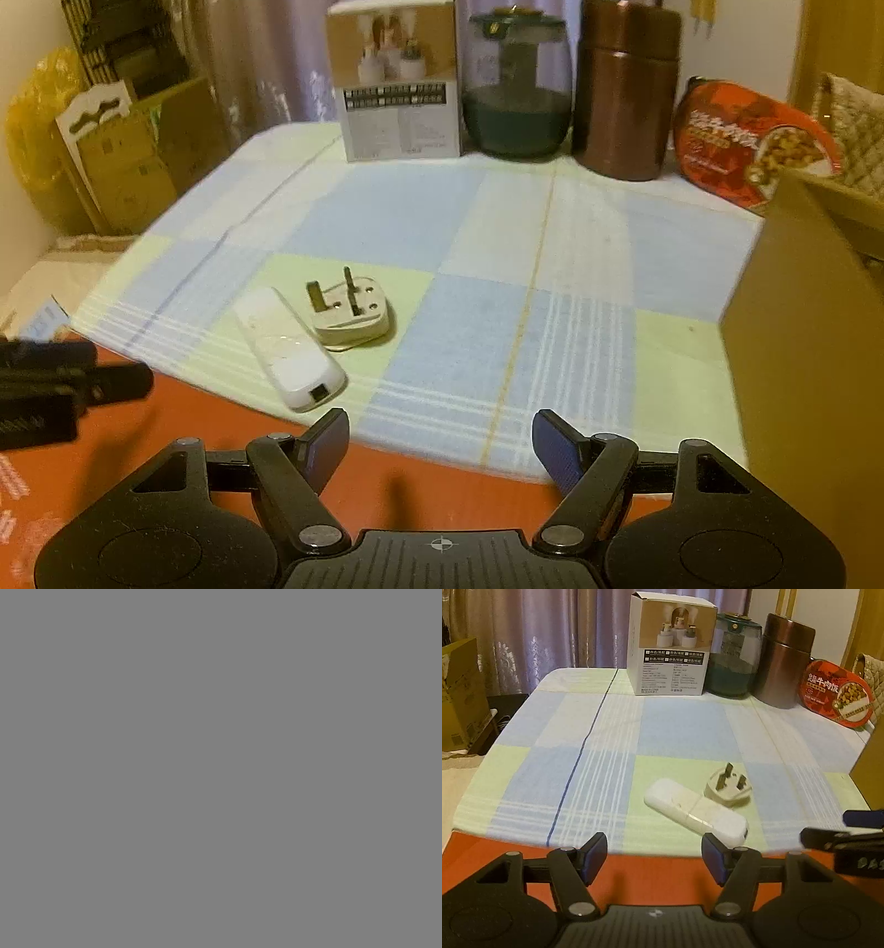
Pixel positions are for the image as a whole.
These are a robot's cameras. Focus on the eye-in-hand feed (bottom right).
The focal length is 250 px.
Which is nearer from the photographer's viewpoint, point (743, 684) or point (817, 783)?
point (817, 783)

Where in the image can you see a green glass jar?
(735, 658)

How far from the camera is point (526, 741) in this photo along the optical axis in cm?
32.7

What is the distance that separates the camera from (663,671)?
0.431m

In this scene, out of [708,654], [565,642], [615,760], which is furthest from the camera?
[565,642]

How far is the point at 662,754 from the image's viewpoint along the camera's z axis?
33.6cm

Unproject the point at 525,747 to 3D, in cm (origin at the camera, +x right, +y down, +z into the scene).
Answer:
(-19.5, -3.1, 31.7)

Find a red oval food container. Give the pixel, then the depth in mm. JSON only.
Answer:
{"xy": [839, 693], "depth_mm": 469}

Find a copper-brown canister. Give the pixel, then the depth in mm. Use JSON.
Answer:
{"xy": [784, 661], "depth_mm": 438}

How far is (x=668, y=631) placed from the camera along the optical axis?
1.240 feet

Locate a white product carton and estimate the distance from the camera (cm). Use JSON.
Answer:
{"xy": [670, 644], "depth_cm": 39.7}

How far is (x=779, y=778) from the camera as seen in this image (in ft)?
1.063

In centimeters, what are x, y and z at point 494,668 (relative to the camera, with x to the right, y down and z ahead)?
(-105.2, -64.3, 122.1)

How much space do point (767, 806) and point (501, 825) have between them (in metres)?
0.306

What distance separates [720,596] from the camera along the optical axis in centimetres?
111.2

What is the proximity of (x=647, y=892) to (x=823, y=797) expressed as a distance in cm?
27.5

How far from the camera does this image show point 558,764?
299 millimetres

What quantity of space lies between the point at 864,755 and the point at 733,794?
0.266 m

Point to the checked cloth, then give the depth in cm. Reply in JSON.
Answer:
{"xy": [581, 751], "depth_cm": 32.3}

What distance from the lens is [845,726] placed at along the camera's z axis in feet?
1.617

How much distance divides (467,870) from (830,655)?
931 mm

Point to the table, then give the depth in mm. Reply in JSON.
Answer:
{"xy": [655, 875], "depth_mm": 211}

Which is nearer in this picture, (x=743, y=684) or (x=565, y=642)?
(x=743, y=684)
